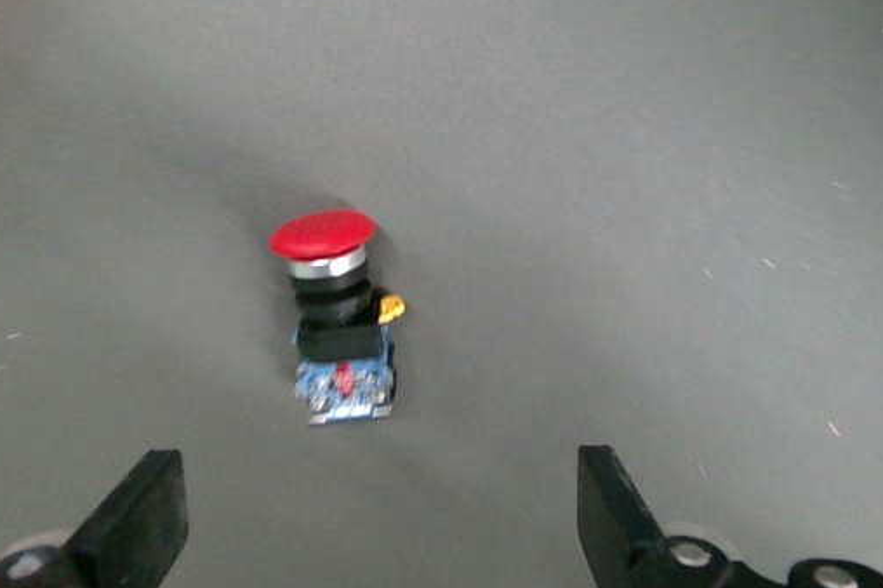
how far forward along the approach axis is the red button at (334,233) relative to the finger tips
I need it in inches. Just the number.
3.3
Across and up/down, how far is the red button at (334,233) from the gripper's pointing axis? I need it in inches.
left by 0.9 / up by 2.2
